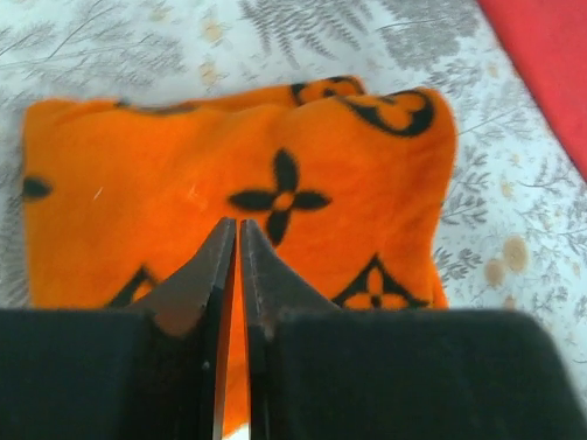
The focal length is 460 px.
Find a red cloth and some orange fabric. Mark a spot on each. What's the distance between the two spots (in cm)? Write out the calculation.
Red cloth: pixel (549, 20), depth ≈ 52.3 cm
Orange fabric: pixel (341, 169), depth ≈ 26.1 cm
Offset in the image plane ≈ 34.4 cm
Depth offset = 52.3 - 26.1 = 26.2 cm
Total distance = sqrt(offset in the image plane^2 + depth offset^2) = sqrt(34.4^2 + 26.2^2) = 43.2 cm
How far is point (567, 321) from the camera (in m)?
0.485
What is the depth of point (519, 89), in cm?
51.0
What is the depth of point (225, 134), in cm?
25.5
